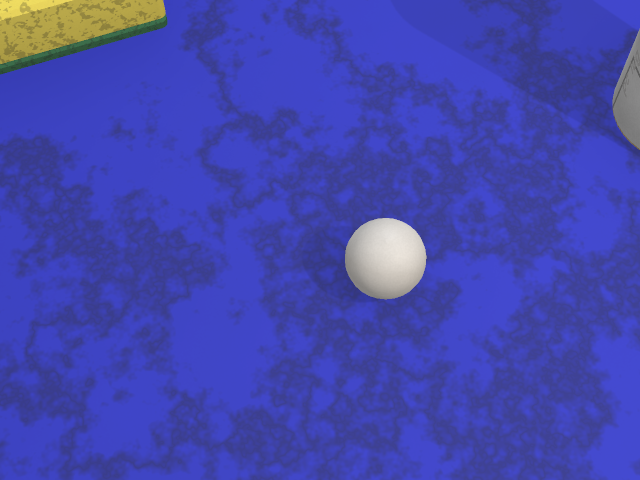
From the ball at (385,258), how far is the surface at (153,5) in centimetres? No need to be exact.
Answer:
16 centimetres
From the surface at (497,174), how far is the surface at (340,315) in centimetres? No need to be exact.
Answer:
9 centimetres
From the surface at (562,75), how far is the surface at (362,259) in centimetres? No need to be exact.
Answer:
14 centimetres
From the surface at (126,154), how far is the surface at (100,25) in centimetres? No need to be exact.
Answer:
6 centimetres
